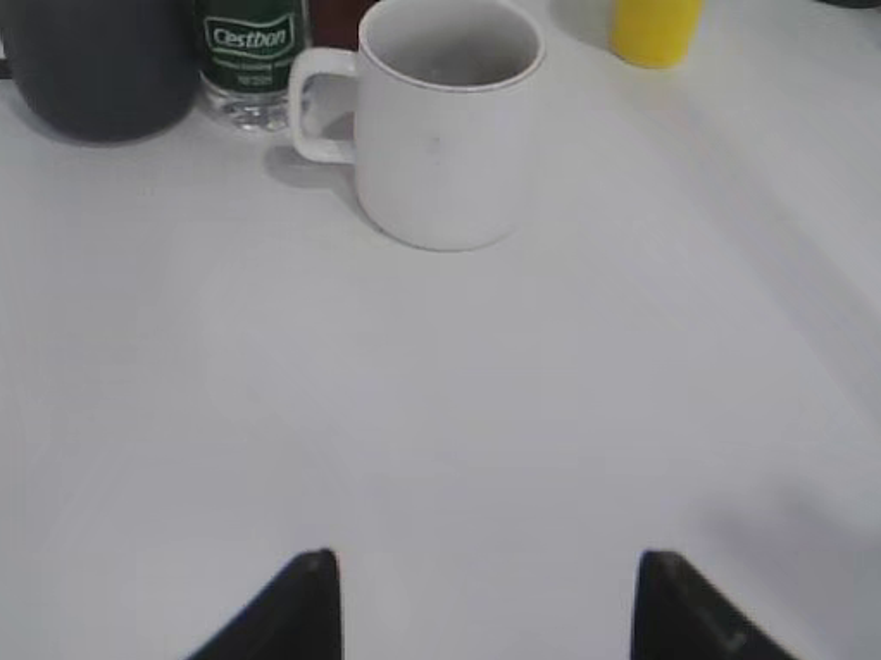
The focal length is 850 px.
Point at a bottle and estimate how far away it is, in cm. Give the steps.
Pixel: (652, 30)
Endpoints: (612, 34), (692, 34)
Size in the image = 692 - 612 = 80 px
Actual size ≈ 4.7 cm
Distance from the camera = focal length · actual size / size in the image = 850 · 4.7 / 80 = 49.9 cm
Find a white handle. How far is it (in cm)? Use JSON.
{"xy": [316, 61], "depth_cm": 37.2}
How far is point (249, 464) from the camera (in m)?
0.33
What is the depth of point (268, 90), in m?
0.43
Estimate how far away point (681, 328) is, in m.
0.39
